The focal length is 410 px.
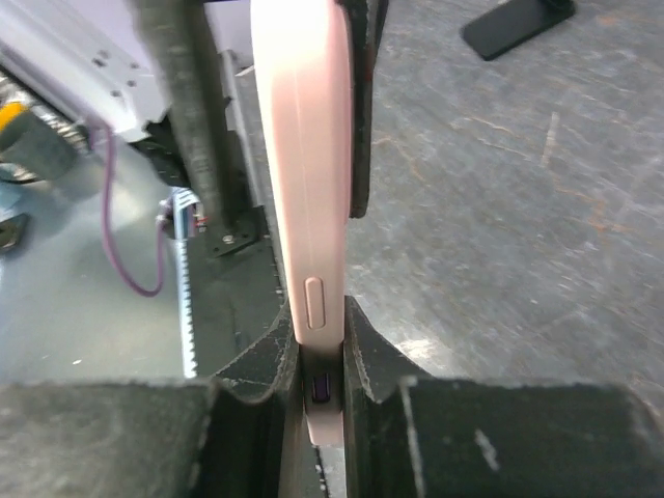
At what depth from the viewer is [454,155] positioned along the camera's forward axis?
0.436 meters

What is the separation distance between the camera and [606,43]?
42.7 cm

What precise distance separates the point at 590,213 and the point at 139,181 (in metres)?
0.599

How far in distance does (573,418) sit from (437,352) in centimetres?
33.8

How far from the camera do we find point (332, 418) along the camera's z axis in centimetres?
11.7

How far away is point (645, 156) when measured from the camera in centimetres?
36.0

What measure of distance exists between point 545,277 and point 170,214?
0.467 metres

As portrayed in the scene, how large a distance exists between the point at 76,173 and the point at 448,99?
2.084ft

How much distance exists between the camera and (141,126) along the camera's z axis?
1.274 ft

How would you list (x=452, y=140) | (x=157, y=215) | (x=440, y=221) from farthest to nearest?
(x=157, y=215), (x=452, y=140), (x=440, y=221)

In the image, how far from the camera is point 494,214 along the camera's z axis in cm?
38.9

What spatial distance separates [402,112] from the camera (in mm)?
491

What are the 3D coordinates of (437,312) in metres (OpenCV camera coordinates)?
(0.097, 0.057, 0.368)

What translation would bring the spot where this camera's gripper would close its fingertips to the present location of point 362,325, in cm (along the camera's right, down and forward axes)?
(1.1, 0.0, -3.5)

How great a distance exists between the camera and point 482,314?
35.2 centimetres

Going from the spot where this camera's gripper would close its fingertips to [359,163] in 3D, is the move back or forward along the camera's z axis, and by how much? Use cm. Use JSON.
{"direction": "back", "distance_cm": 5.9}

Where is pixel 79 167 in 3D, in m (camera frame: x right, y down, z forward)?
(-0.448, -0.147, 0.717)

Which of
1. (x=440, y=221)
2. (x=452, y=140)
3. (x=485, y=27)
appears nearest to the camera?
(x=440, y=221)

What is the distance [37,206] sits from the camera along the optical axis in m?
0.709

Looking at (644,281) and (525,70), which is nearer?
(644,281)

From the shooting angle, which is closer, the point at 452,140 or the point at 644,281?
the point at 644,281

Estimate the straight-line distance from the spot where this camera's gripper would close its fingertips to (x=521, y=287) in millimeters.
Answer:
262

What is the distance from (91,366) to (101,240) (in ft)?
0.644

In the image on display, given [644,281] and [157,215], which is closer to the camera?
[644,281]

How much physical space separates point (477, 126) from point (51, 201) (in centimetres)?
70.0

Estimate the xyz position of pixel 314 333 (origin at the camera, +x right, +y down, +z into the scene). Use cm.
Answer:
(-0.4, 2.0, 9.6)

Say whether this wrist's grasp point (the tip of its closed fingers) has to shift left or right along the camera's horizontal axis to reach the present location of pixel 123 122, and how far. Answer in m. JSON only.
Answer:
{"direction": "left", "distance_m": 0.197}
